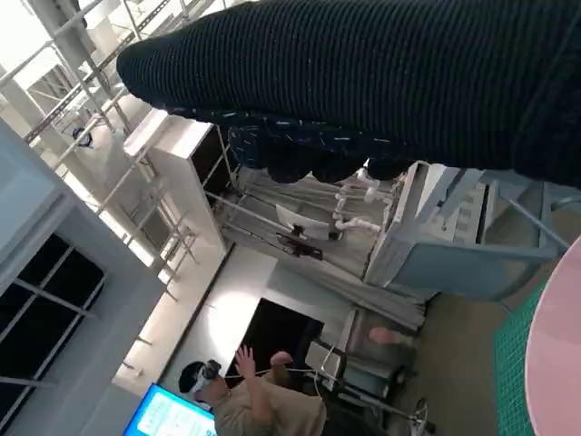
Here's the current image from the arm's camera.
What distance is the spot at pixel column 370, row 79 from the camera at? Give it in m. The depth is 0.067m.
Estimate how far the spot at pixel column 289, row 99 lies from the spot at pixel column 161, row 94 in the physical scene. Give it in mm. Somewhere around 33mm.
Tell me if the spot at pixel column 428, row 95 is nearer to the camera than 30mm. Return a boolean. False
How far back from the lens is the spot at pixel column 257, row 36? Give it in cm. That's 7.4cm.
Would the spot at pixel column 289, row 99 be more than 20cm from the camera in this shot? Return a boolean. False
